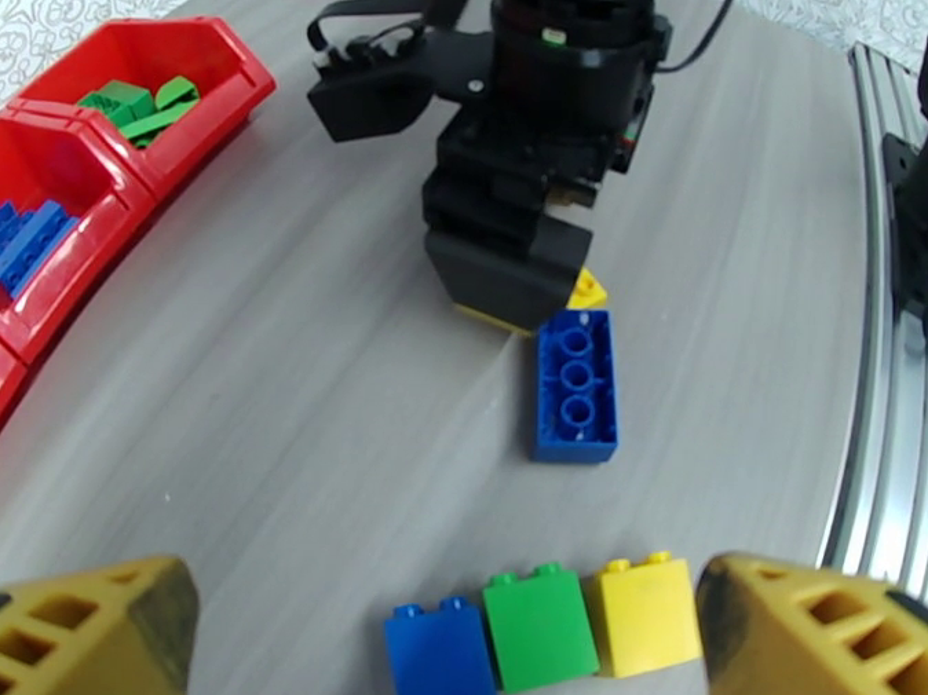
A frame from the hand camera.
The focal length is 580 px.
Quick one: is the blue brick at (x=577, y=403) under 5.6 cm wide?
Yes.

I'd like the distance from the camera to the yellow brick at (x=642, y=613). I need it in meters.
The depth is 0.166 m.

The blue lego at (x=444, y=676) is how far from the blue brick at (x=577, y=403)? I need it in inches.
About 4.6 in apart.

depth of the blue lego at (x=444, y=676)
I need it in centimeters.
15.9 cm or so.

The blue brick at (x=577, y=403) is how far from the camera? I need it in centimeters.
I'd say 22.4 cm.

